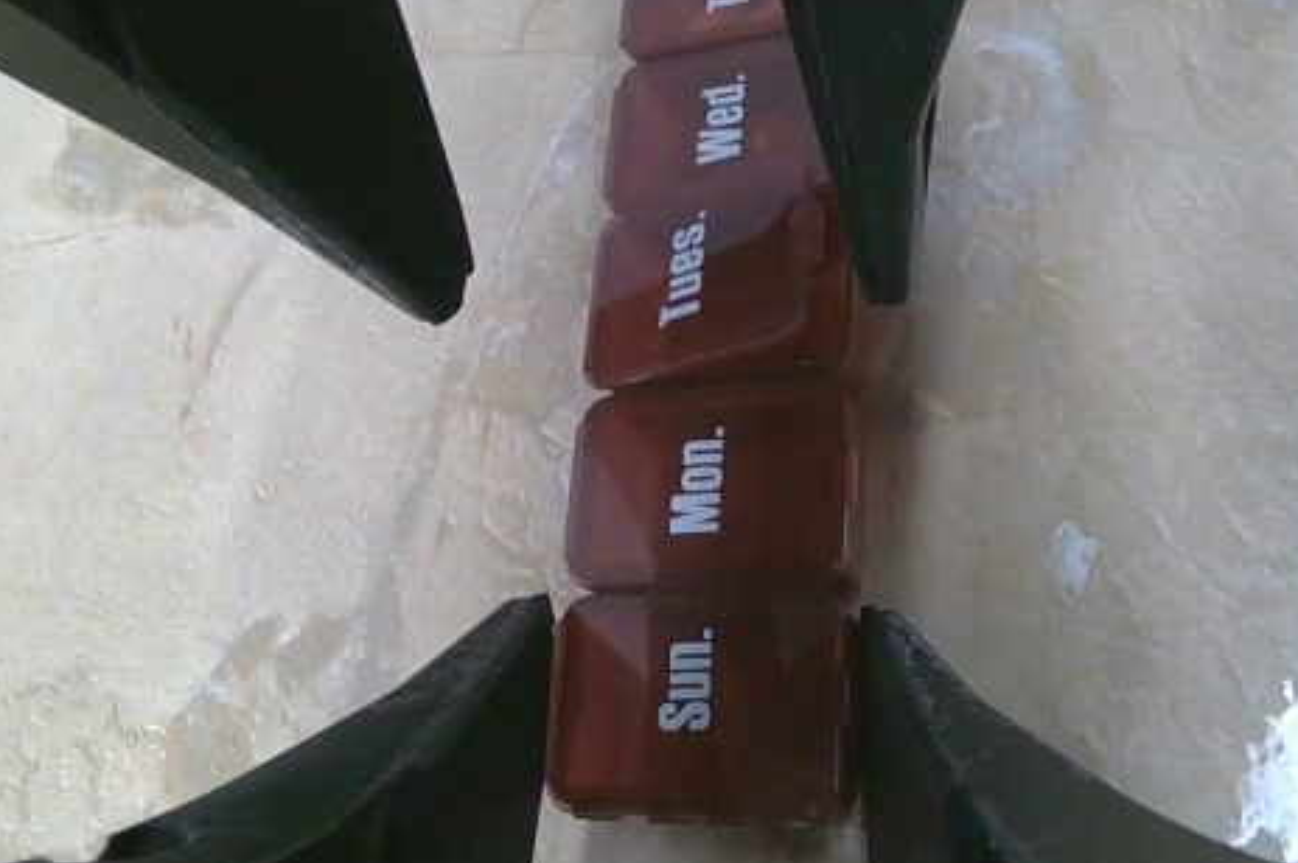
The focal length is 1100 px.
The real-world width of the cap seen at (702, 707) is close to 27 mm.
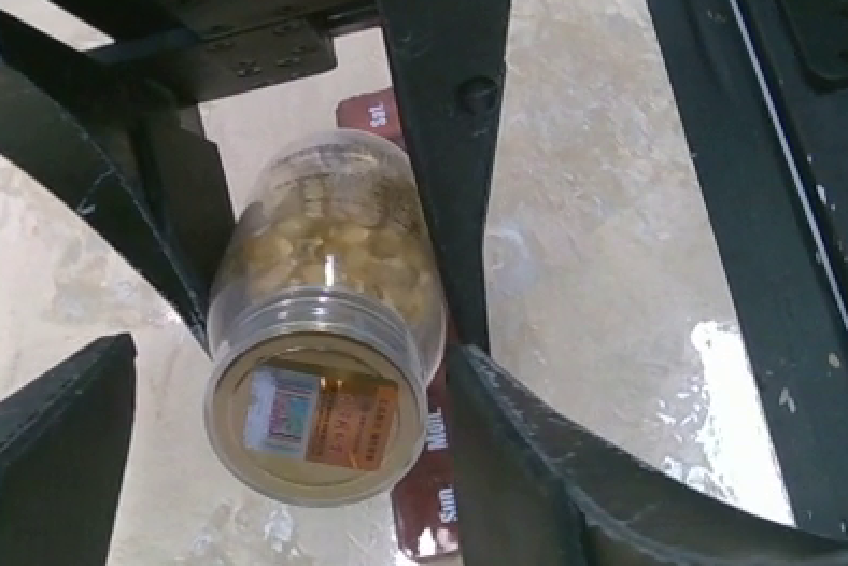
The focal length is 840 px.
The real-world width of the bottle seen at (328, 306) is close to 48 mm.
